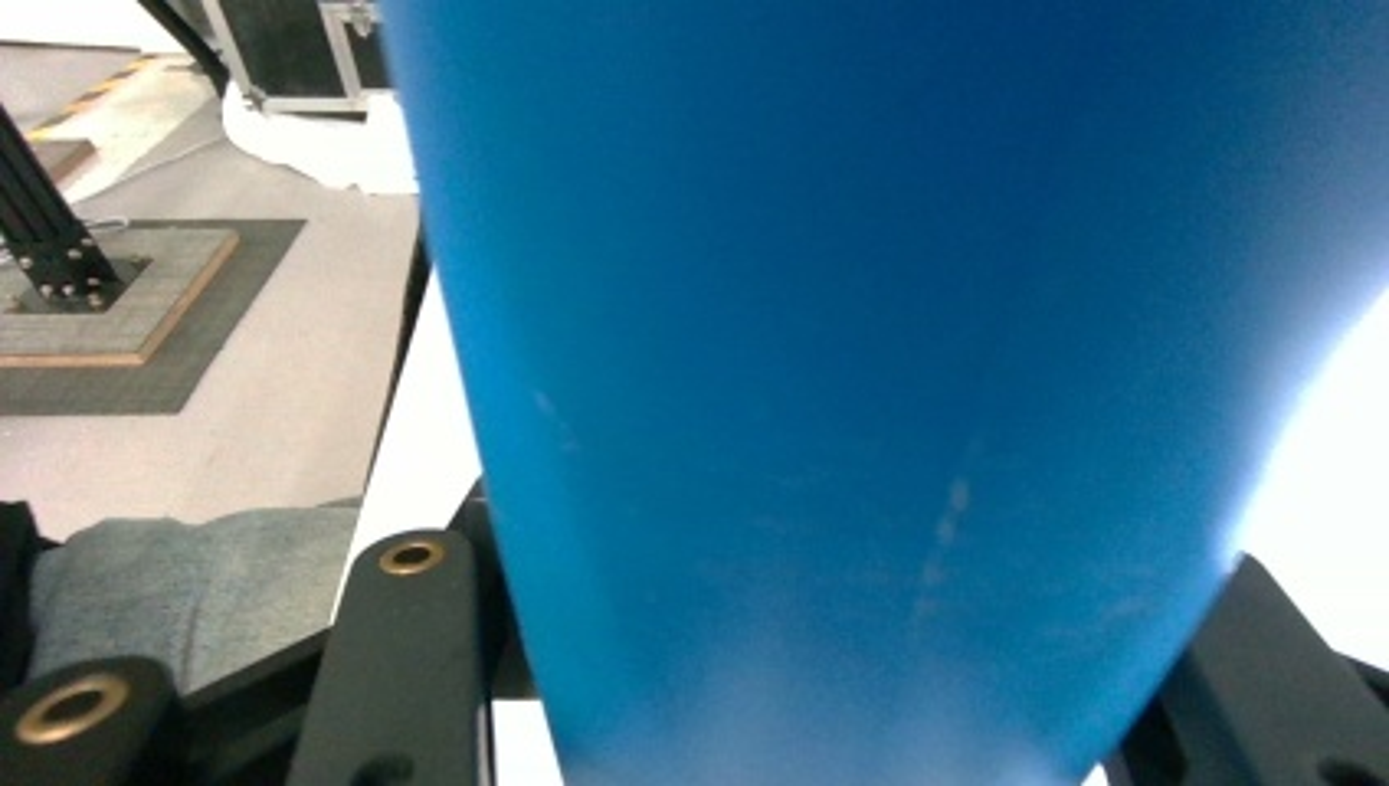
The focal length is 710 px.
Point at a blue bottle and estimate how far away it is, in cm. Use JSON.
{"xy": [853, 325], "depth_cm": 4.2}
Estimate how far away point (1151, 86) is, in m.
0.034
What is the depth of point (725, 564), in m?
0.054
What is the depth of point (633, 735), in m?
0.071
